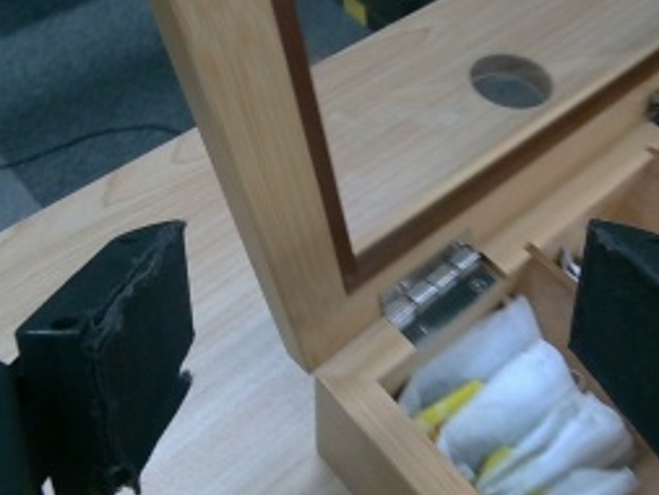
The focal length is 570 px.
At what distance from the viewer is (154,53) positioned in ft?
4.547

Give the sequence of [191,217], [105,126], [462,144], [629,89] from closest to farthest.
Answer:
[629,89] → [191,217] → [462,144] → [105,126]

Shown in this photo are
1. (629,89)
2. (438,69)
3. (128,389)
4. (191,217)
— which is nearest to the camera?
(128,389)

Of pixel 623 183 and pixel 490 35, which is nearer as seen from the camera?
pixel 623 183

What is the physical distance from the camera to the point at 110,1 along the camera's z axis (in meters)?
1.504

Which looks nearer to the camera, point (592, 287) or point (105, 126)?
point (592, 287)

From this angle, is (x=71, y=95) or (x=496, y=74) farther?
(x=71, y=95)

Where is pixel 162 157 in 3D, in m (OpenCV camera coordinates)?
(-0.087, -0.047, 0.300)

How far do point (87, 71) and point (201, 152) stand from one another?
3.963 feet

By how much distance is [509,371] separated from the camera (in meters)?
0.178

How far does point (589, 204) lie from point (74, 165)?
1173 millimetres

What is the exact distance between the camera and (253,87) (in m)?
0.110

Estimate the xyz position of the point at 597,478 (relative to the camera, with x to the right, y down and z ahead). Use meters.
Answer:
(0.075, 0.064, 0.153)

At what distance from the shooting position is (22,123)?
1245mm

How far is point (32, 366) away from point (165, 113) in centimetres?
129.1

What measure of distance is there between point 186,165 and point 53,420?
0.804ft

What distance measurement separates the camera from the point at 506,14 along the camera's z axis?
0.379 metres

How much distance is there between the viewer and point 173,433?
0.216 metres

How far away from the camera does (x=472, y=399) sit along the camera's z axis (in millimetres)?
175

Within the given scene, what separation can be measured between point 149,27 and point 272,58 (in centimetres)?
149.2

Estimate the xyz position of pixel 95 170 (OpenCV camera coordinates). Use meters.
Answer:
(-0.478, -0.156, 1.174)

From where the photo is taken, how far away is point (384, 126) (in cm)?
31.6

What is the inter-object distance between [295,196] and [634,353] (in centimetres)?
7.7
